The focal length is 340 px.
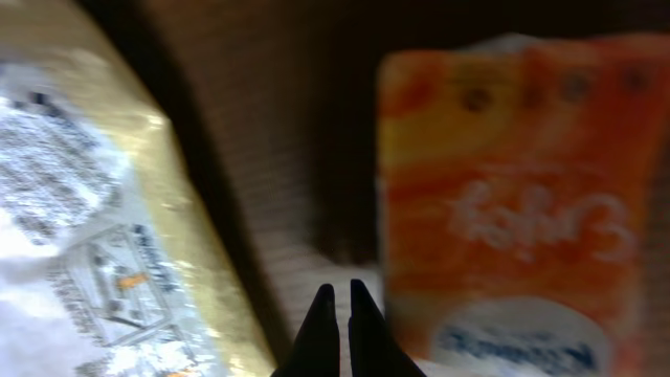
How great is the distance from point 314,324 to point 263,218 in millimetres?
48

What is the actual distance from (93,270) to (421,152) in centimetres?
9.6

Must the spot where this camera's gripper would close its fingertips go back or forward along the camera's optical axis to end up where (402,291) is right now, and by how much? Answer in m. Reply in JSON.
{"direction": "back", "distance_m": 0.022}

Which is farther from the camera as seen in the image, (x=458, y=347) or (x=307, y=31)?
(x=307, y=31)

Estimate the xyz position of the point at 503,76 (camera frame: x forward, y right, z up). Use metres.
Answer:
(0.061, 0.031, 0.020)

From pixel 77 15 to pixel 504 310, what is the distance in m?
0.129

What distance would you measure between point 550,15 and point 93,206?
129 mm

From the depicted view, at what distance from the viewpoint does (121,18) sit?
0.342ft

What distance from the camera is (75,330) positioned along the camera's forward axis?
0.321ft

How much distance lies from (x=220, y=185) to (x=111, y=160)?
31 mm

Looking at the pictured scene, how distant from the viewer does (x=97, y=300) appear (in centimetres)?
9.7

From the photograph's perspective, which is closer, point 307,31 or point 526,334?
point 526,334

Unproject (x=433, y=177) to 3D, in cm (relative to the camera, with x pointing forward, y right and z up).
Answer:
(6.7, 2.0, 0.2)

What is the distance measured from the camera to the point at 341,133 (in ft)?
0.325

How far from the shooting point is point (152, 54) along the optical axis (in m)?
0.105

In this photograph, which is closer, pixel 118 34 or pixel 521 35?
pixel 521 35

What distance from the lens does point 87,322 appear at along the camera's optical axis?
0.098 m

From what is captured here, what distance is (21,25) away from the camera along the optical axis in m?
0.080

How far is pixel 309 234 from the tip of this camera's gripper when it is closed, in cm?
2.6

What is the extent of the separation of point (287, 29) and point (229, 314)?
0.086m

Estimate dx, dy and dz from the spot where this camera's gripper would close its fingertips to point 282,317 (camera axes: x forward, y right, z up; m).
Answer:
(0.025, -0.017, -0.011)

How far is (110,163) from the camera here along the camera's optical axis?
0.092 metres

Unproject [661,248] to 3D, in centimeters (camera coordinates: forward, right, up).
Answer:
(8.9, 8.7, -1.6)

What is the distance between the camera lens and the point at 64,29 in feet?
0.282

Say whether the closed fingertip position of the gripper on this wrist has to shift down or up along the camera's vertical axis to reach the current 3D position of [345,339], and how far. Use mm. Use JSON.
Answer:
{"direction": "down", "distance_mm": 18}
